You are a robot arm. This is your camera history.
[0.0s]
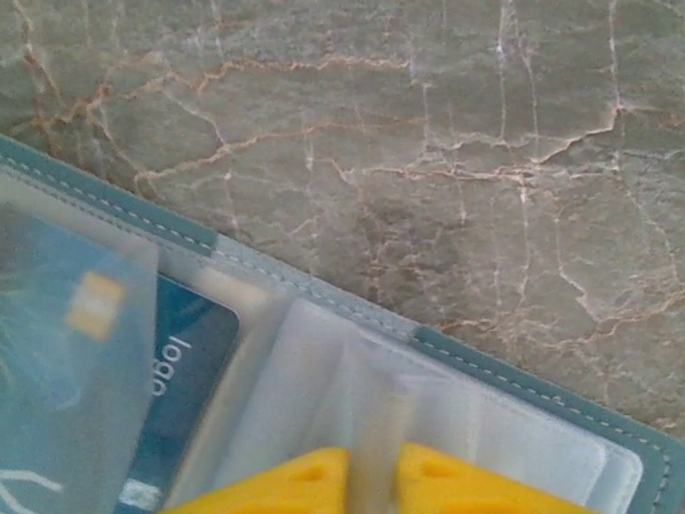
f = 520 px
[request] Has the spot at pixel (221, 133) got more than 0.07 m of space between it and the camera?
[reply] Yes.
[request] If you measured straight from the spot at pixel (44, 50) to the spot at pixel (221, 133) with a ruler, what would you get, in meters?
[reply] 0.040 m.
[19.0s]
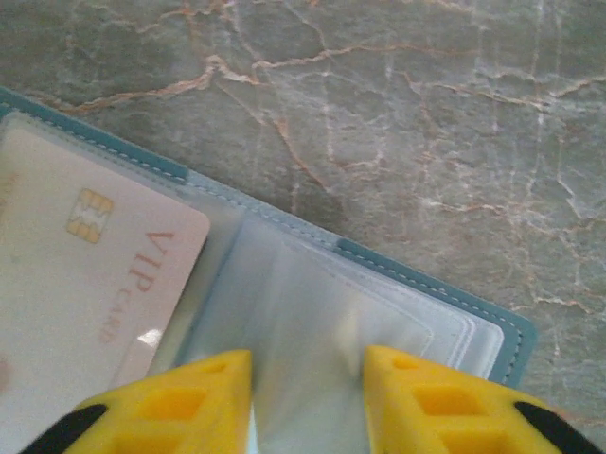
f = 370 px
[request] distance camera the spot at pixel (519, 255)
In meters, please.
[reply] 0.099 m.
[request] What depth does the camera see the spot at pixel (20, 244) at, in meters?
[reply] 0.088 m.
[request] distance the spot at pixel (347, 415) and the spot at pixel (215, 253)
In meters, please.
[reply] 0.053 m.
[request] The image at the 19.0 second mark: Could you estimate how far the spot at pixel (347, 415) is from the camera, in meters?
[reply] 0.093 m.
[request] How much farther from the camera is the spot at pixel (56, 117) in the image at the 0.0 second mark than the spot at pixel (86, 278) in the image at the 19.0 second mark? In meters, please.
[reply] 0.021 m.
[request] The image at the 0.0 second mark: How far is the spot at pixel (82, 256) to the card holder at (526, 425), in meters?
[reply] 0.092 m.
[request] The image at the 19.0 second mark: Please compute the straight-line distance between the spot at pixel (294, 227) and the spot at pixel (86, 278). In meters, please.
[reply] 0.052 m.
